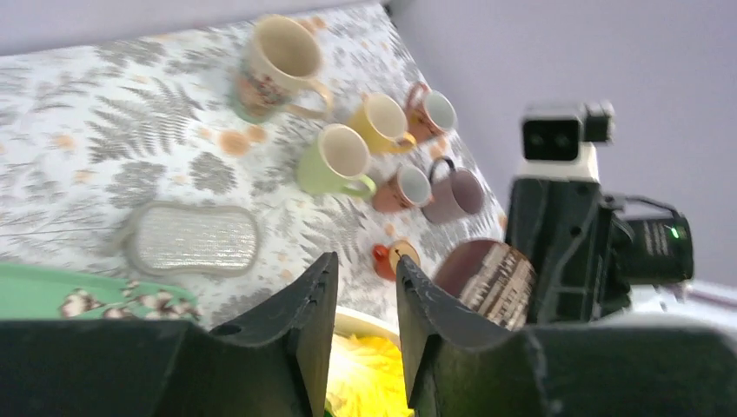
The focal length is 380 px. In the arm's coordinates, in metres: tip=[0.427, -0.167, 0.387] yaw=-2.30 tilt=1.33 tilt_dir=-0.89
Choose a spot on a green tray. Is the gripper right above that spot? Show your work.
Green tray: at (44, 293)
Spot straight below the gripper: (184, 333)
Gap right in the image ≈ -0.135 m
Gap up in the image ≈ 0.028 m
Image right, in the arm's axes = (cos(yaw), sin(yaw)) = (cos(-2.30), sin(-2.30)) = (-0.666, -0.746)
Image up, in the arm's axes = (-sin(yaw), cos(yaw)) = (0.746, -0.666)
Move = gap right × image right + gap up × image up = -0.135 × (-0.666, -0.746) + 0.028 × (0.746, -0.666) = (0.111, 0.082) m
Goal = tip + move = (0.427, -0.167) + (0.111, 0.082) = (0.538, -0.085) m
Length of the move = √(0.111² + 0.082²) = 0.138 m
Lined up (within 0.02 m)? 0.138 ≥ 0.02, so no
